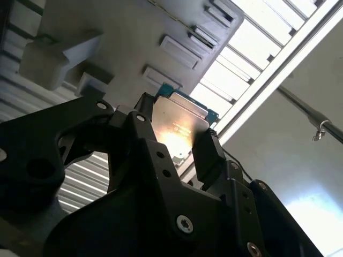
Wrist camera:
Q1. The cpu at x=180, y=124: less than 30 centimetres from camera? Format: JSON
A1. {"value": true}

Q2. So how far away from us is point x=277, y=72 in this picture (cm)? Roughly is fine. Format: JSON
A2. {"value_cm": 31}

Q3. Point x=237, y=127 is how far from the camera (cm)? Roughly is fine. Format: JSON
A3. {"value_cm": 35}

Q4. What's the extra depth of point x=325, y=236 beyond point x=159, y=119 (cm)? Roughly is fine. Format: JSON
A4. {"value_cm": 181}

